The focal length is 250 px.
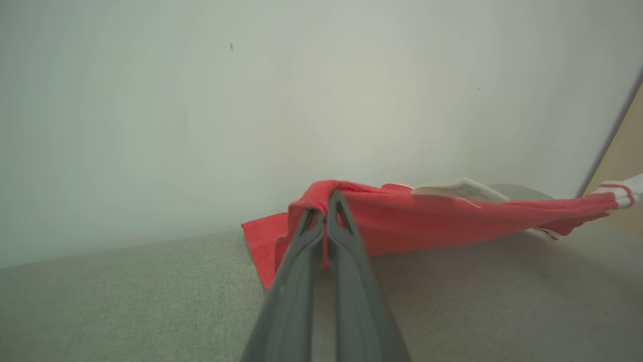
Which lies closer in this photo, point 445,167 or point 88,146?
point 88,146

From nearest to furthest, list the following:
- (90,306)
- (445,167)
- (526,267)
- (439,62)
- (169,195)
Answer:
(90,306) → (526,267) → (169,195) → (439,62) → (445,167)

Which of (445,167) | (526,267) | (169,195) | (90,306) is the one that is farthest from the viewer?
(445,167)

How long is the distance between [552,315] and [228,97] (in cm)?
54.5

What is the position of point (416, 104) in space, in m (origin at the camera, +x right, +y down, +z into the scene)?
(0.215, -0.201, 0.547)

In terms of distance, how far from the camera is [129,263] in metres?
0.303

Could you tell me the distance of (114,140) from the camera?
0.376 meters

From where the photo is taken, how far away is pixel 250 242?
0.346 metres

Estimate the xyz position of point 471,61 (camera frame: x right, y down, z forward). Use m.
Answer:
(0.347, -0.305, 0.548)

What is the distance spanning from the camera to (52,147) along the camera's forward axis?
34.9 cm

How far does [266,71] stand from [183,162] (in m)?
0.218

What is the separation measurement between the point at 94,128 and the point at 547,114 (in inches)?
44.06

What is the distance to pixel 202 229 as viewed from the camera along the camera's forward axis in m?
0.488

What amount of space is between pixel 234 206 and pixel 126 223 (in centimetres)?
19.3

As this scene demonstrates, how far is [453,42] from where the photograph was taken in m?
0.513

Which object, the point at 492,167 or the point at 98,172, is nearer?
the point at 98,172

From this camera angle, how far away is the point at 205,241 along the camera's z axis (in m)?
0.354

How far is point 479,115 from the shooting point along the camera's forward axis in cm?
62.6

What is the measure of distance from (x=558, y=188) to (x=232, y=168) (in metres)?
1.203

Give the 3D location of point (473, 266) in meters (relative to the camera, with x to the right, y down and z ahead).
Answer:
(0.214, 0.104, 0.336)

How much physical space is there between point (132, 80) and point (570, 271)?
71.2cm

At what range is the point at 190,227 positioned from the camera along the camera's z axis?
1.566 ft
